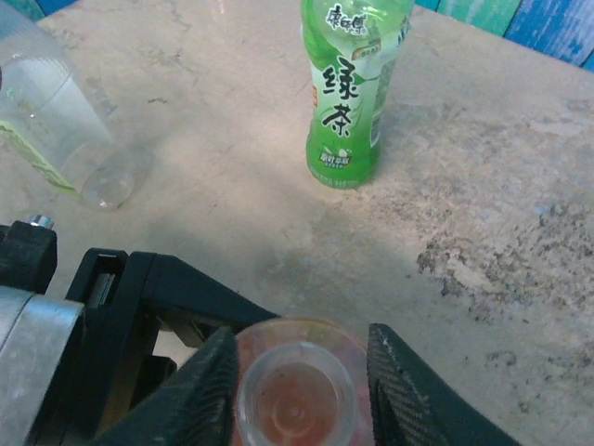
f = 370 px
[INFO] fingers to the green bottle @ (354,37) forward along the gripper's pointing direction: 16 cm
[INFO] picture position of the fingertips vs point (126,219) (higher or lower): Lower
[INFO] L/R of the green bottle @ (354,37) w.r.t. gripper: Right
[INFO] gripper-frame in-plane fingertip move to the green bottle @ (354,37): Right by 3 cm, then up by 7 cm
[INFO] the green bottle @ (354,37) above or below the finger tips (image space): Above
